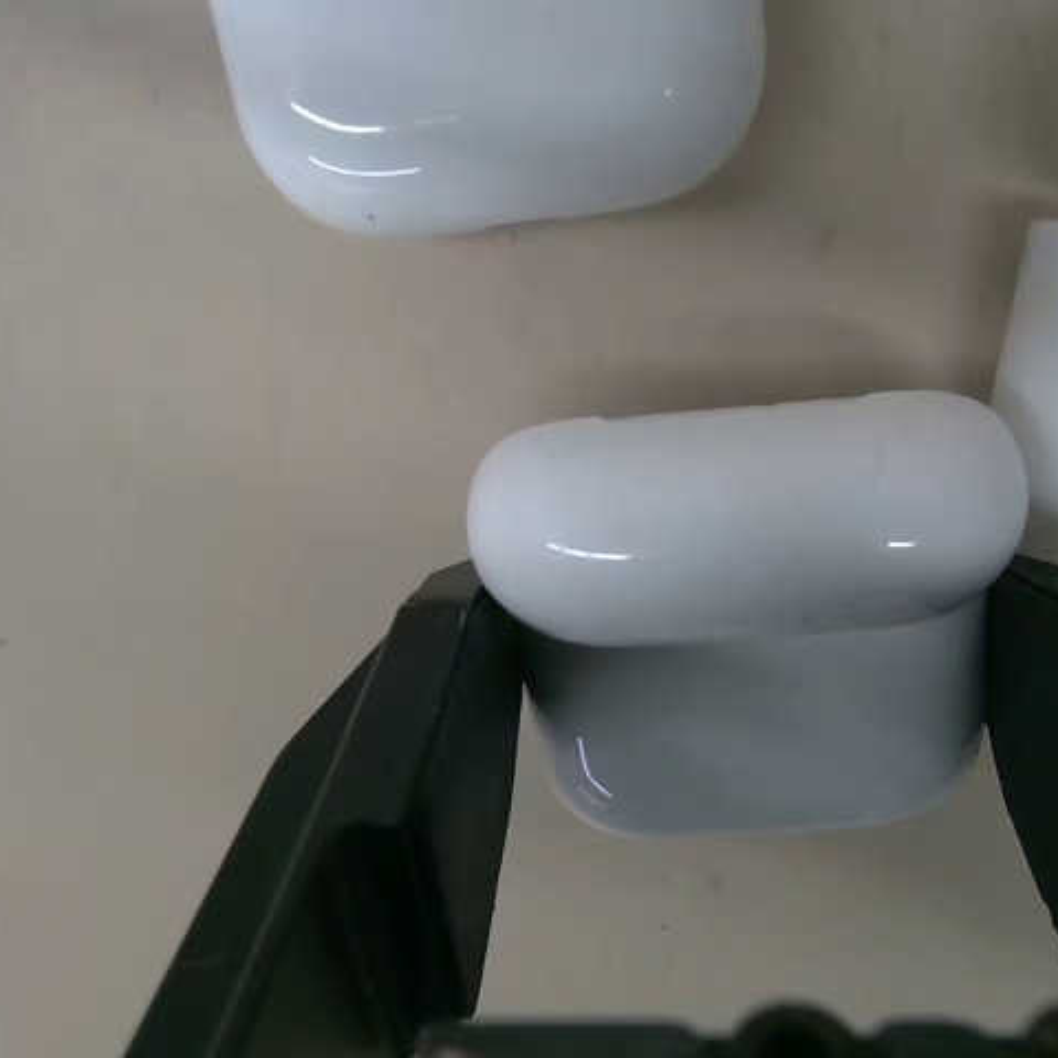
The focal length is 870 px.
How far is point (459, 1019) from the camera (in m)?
0.068
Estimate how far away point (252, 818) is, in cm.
6.3
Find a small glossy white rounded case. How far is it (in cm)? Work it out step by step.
Position in the image: (393, 115)
Endpoints: (241, 117), (750, 117)
Size in pixels = 750 - 241 = 509 px
True size ≈ 4.0 cm
Distance = focal length × true size / size in pixels = 870 × 4.0 / 509 = 6.8 cm
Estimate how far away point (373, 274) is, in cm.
9.0
